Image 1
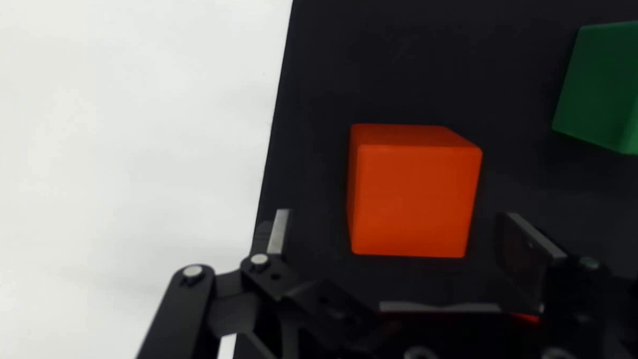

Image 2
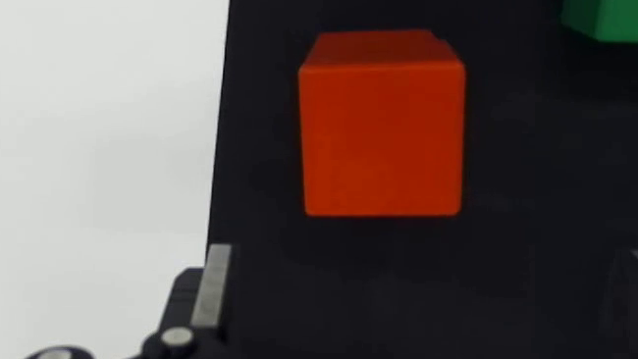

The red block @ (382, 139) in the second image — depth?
8.7 inches
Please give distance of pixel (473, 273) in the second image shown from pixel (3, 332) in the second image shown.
10.2 inches
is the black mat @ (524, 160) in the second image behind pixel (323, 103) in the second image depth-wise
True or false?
true
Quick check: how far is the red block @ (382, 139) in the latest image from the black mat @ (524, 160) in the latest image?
5.3 inches
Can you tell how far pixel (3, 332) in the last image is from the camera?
15.7 inches
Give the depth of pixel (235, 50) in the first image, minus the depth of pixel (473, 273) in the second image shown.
-5.9 inches
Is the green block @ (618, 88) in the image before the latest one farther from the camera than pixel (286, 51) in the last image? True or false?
false
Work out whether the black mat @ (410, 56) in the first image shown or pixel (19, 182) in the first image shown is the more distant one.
pixel (19, 182) in the first image shown
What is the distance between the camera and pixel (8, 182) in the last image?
14.3 inches
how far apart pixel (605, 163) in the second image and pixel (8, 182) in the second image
11.5 inches
